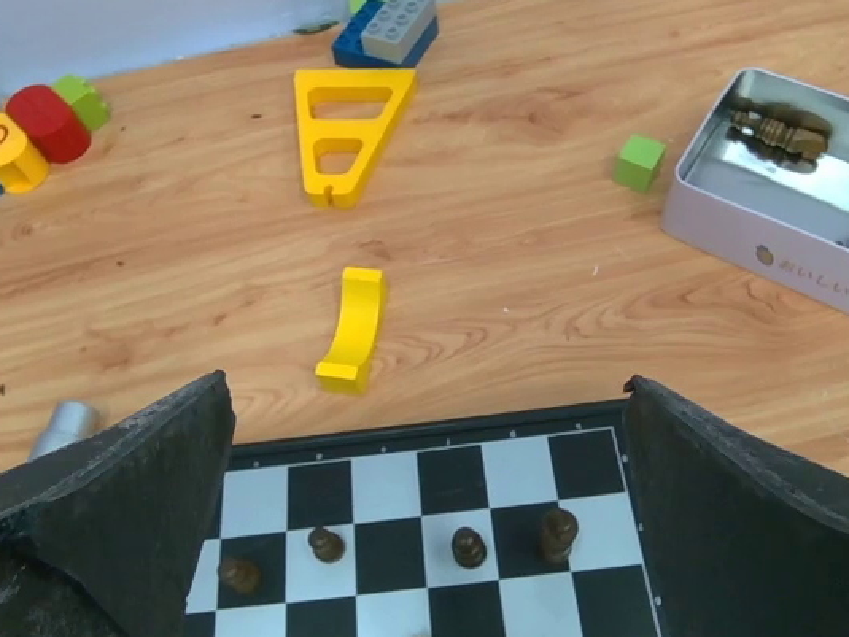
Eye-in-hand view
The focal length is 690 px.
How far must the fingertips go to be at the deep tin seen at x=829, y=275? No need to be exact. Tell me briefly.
Roughly 34 cm.

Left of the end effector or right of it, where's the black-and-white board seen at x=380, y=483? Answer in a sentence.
It's left for the black-and-white board.

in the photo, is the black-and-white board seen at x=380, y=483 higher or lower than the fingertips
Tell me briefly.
In the photo, the black-and-white board seen at x=380, y=483 appears lower than the fingertips.

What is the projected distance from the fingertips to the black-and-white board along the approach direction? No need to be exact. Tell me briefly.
Roughly 8 cm.

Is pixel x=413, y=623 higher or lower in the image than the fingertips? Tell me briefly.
Pixel x=413, y=623 is lower in the image.

